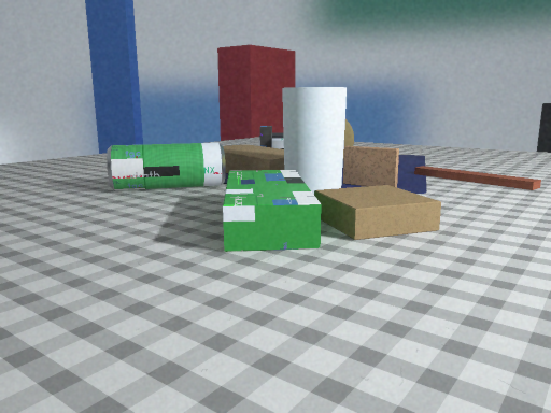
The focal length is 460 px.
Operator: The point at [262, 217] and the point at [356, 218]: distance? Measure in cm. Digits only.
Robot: 7.5
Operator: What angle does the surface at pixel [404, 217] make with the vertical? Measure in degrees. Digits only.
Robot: 0
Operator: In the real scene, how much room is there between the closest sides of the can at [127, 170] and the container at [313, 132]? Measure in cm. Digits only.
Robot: 7.1
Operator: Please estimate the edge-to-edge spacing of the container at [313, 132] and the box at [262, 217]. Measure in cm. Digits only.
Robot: 3.5
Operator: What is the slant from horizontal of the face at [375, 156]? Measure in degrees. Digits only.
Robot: 90
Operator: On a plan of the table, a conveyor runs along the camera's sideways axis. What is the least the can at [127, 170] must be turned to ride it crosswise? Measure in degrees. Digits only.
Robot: 76
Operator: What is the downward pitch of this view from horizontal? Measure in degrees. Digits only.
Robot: 13
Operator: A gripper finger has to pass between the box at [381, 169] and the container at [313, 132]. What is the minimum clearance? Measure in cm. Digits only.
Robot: 1.5
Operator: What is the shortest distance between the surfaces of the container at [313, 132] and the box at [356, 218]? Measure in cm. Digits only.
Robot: 8.7
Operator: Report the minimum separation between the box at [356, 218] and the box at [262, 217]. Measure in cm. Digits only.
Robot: 1.0
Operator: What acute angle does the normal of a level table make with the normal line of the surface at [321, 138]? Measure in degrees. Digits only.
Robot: 88
